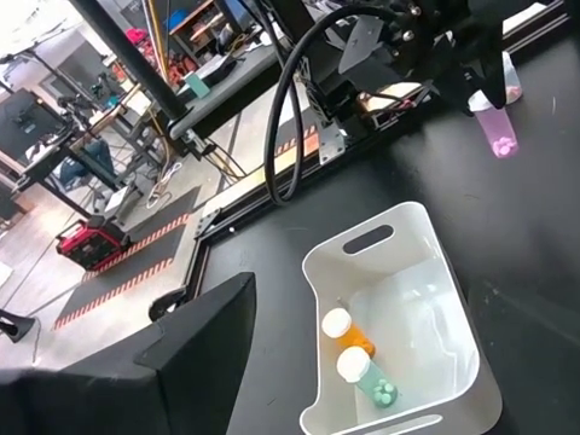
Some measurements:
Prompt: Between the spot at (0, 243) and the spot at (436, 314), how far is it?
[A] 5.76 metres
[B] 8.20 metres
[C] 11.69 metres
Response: A

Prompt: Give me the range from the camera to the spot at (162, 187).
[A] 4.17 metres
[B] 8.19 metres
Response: A

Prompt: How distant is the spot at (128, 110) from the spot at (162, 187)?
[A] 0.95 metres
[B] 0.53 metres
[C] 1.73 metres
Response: A

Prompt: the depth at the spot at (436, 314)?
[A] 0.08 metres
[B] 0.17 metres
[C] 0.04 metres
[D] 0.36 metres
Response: D

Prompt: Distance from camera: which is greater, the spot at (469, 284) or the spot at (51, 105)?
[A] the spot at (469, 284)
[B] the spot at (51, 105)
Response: B

